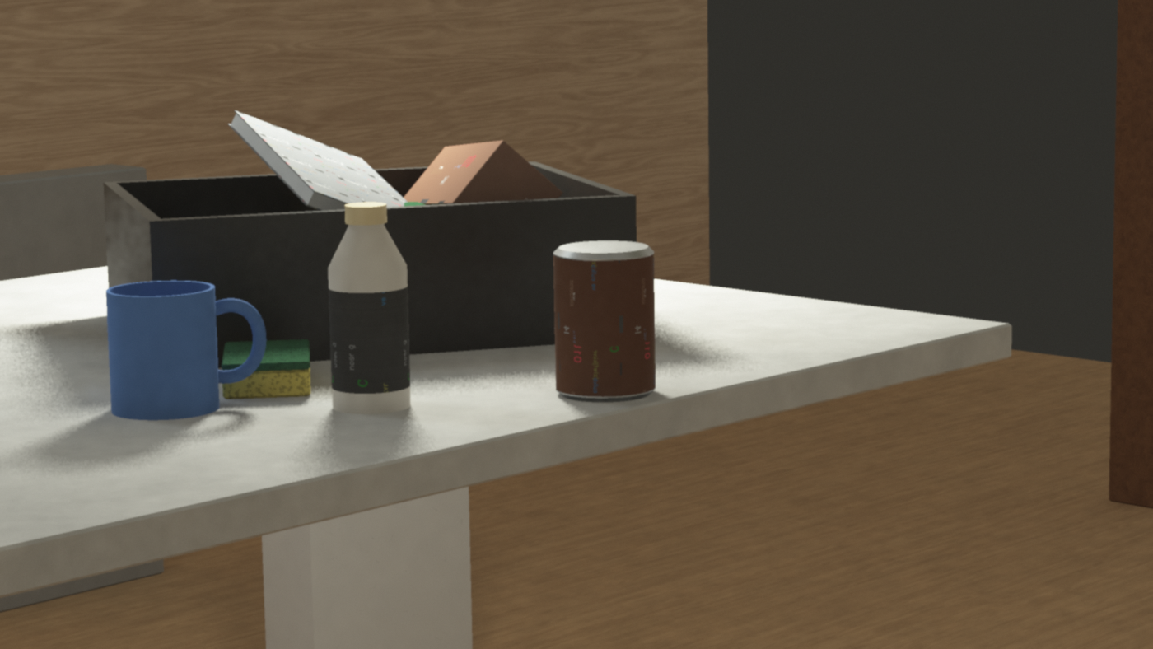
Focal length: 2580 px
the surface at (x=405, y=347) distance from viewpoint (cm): 187
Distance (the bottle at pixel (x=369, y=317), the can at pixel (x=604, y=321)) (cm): 17
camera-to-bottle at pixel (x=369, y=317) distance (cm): 184
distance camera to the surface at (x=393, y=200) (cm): 220
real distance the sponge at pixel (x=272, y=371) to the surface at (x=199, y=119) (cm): 402
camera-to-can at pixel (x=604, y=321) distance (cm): 187
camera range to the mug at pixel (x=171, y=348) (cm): 184
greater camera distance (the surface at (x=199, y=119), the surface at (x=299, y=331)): surface at (x=199, y=119)
